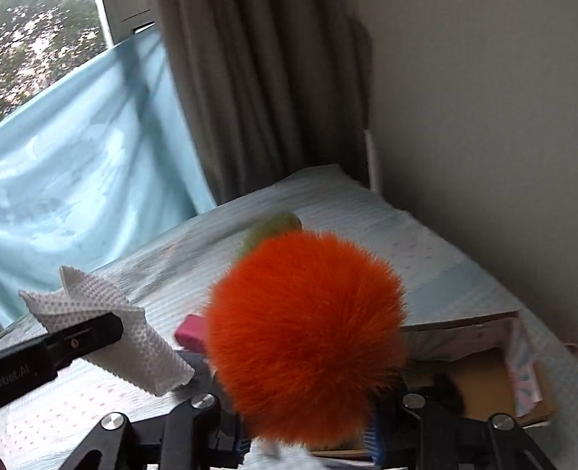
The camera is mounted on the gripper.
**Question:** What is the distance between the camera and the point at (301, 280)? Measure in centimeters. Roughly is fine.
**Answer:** 8

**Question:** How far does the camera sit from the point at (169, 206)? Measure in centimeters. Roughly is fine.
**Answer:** 108

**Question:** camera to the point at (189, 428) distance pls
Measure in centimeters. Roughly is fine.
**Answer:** 6

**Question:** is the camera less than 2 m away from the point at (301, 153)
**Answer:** yep

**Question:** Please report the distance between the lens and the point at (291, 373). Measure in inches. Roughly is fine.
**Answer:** 3

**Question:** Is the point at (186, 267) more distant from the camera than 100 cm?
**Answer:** nope

